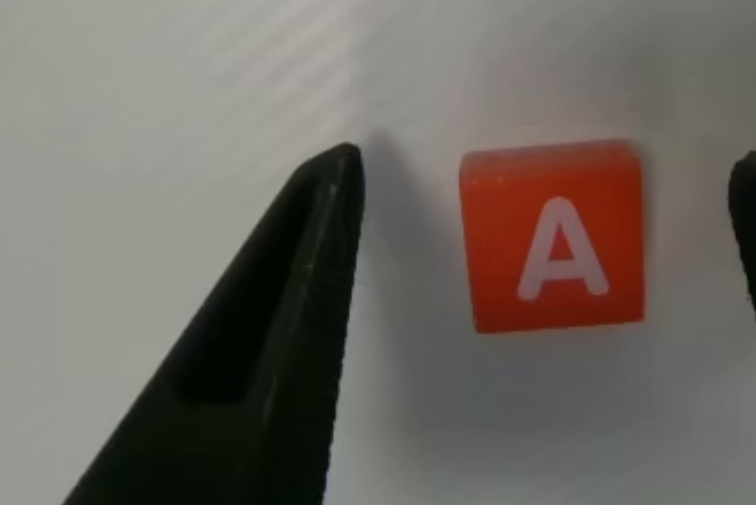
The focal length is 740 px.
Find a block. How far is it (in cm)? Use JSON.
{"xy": [549, 195], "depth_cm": 12.0}
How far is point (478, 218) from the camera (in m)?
0.122
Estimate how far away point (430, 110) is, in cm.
13.2
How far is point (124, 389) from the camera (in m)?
0.150
